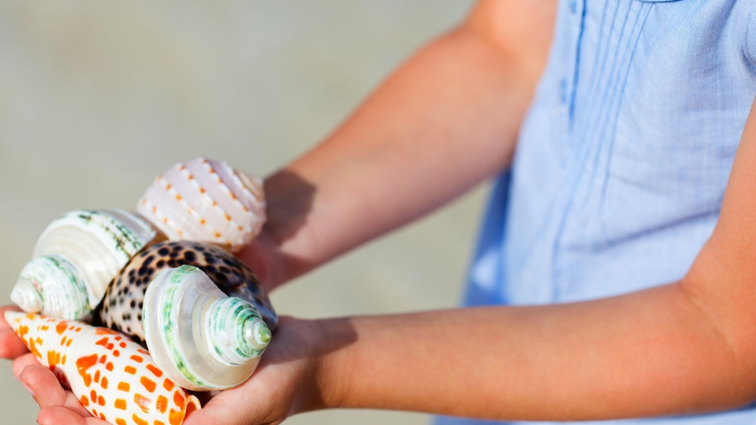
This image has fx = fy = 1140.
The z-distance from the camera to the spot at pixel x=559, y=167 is five hundred one millimetres.
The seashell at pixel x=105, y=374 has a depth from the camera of four hundred twenty-six millimetres.
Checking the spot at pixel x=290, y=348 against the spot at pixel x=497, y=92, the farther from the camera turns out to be the spot at pixel x=497, y=92.
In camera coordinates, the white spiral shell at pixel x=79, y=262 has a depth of four hundred sixty-three millimetres.
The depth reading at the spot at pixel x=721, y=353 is four hundred seven millimetres.
